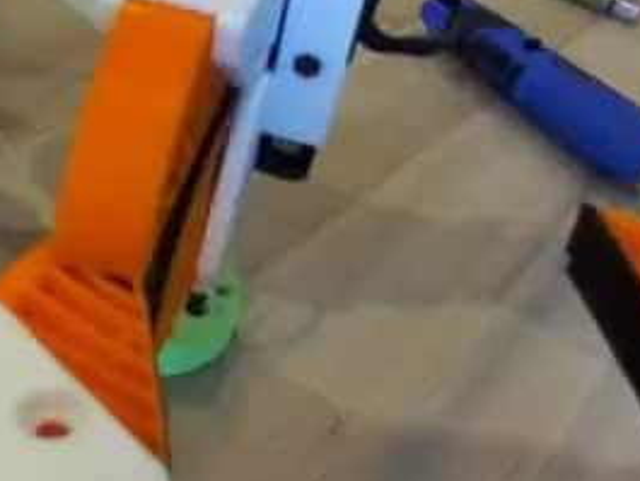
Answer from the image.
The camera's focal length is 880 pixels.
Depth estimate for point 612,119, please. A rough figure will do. 58 cm
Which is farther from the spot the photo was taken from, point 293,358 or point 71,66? point 71,66
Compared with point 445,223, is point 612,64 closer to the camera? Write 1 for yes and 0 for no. 0
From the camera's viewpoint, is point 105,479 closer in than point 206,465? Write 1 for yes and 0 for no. 1
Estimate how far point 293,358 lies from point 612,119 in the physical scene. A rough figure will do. 30 cm
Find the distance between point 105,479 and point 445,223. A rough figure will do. 42 cm
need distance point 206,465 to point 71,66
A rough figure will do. 27 cm
